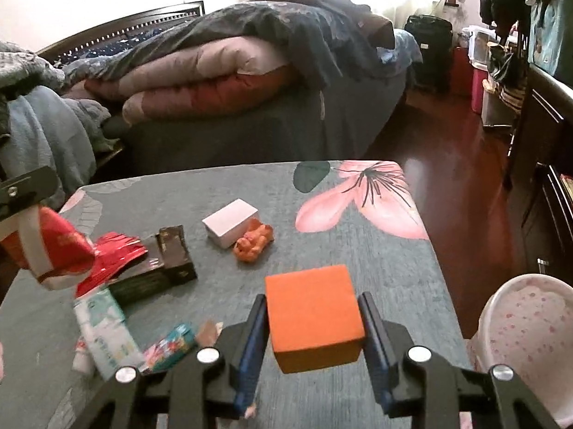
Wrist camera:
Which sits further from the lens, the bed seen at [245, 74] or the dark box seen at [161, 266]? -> The bed
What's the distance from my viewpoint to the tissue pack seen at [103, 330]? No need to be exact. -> 17 cm
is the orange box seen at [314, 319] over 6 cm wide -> No
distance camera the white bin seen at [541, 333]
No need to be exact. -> 33 cm
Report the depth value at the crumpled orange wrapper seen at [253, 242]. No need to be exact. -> 25 cm
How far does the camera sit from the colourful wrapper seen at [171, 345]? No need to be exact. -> 18 cm
